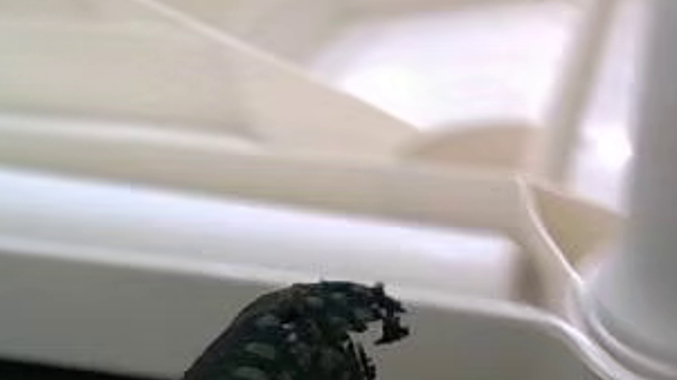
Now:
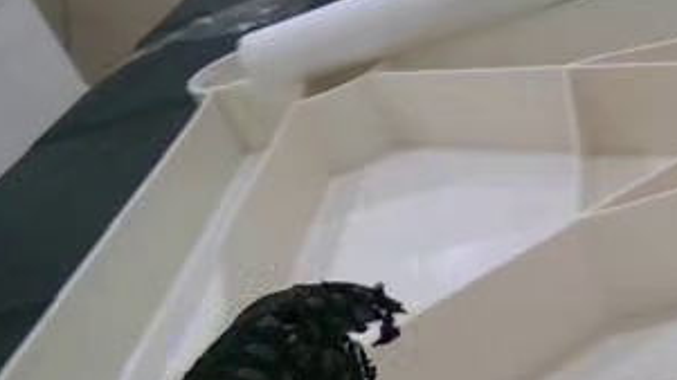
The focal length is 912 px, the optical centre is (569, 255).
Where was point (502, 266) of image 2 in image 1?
out of view
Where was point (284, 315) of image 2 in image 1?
on the gripper
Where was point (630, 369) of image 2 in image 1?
out of view
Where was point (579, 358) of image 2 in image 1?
out of view
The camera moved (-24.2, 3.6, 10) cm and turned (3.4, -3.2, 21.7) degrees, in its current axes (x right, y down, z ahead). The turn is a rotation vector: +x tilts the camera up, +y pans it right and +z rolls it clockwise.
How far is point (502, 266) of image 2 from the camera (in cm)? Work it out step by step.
Match in image 1: out of view, so can't triangulate
Estimated depth ~ 21.2 cm
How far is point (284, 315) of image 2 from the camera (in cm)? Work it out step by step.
Match in image 1: it moves with the camera, so can't triangulate
Estimated depth ~ 8.3 cm
